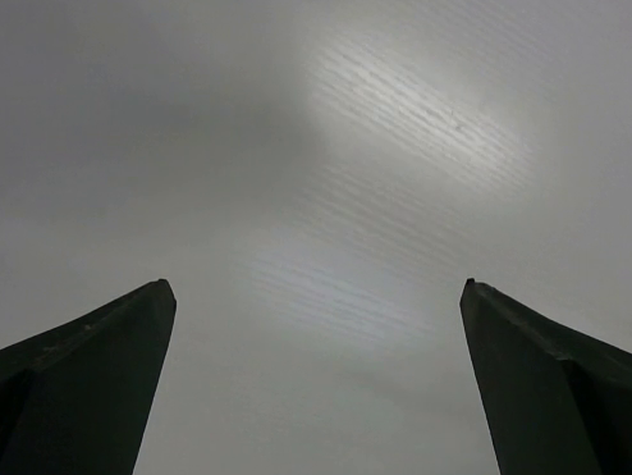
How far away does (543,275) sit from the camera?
0.286 metres

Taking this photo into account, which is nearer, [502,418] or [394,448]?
[502,418]

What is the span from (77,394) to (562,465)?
88 millimetres

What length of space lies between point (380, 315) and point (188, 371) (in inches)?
4.30

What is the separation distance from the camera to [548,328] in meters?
0.099

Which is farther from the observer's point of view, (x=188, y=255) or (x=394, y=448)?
(x=394, y=448)

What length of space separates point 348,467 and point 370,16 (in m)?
0.271

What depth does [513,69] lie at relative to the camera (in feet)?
0.761

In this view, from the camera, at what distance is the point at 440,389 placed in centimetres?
31.1

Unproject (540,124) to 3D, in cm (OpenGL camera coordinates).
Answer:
(11.3, 5.7, -24.6)

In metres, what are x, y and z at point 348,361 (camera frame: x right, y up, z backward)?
(0.019, -0.072, -0.290)

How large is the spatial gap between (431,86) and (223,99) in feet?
0.313

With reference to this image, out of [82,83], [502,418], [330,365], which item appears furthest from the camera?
[330,365]

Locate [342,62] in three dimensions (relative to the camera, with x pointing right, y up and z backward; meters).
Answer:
(0.012, 0.077, -0.219)

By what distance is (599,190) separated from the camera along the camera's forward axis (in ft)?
0.879

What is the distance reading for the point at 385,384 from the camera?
0.991 ft

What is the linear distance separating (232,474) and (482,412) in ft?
0.541

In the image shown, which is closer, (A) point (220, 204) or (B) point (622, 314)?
(A) point (220, 204)

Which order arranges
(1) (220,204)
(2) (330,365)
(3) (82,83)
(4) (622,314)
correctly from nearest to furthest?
(3) (82,83) → (1) (220,204) → (2) (330,365) → (4) (622,314)

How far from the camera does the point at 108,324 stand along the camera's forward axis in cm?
11.0

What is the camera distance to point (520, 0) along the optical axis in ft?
0.719

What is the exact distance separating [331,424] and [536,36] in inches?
9.55

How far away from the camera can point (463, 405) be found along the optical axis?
32.0 centimetres
